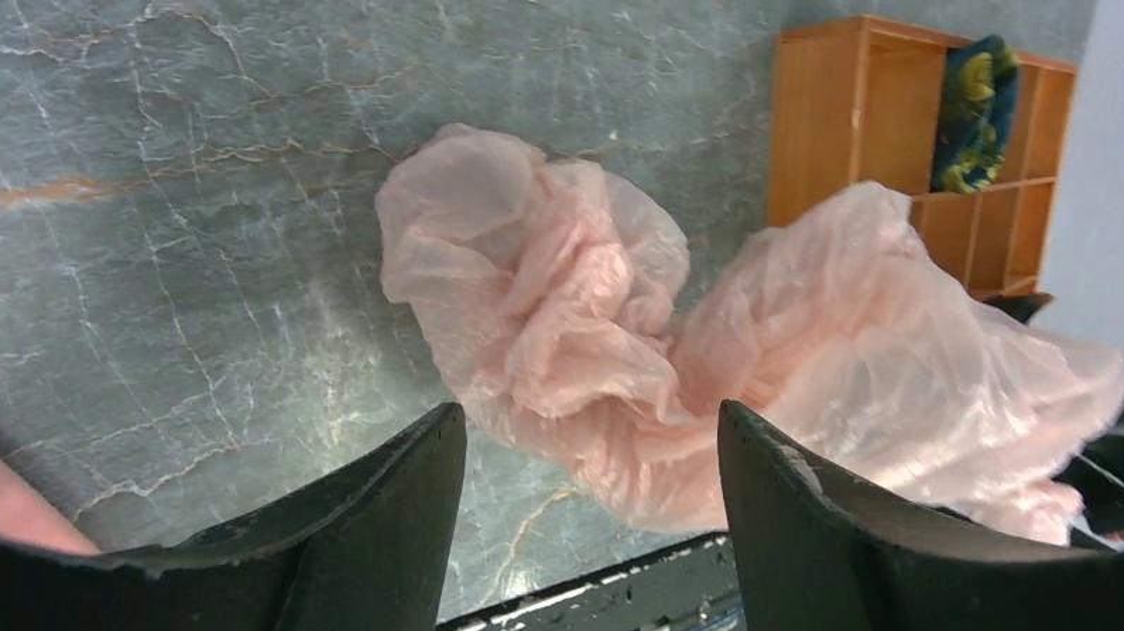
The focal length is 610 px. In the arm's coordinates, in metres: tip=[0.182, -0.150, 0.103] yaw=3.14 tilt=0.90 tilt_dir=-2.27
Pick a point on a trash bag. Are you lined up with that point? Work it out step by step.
Trash bag: at (951, 401)
Spot straight below the gripper: (536, 393)
Error right in the picture ≈ 0.100 m
Error up in the picture ≈ -0.007 m
Picture right, in the arm's axes = (cos(yaw), sin(yaw)) = (cos(3.14), sin(3.14)) = (-1.000, 0.002)
Picture up, in the arm's axes = (-sin(yaw), cos(yaw)) = (-0.002, -1.000)
Move = error right × picture right + error up × picture up = 0.100 × (-1.000, 0.002) + (-0.007) × (-0.002, -1.000) = (-0.100, 0.007) m
Goal = tip + move = (0.182, -0.150) + (-0.100, 0.007) = (0.082, -0.143) m
Distance to move = √((-0.100)² + 0.007²) = 0.100 m
Lined up (within 0.02 m)? 0.100 ≥ 0.02, so no
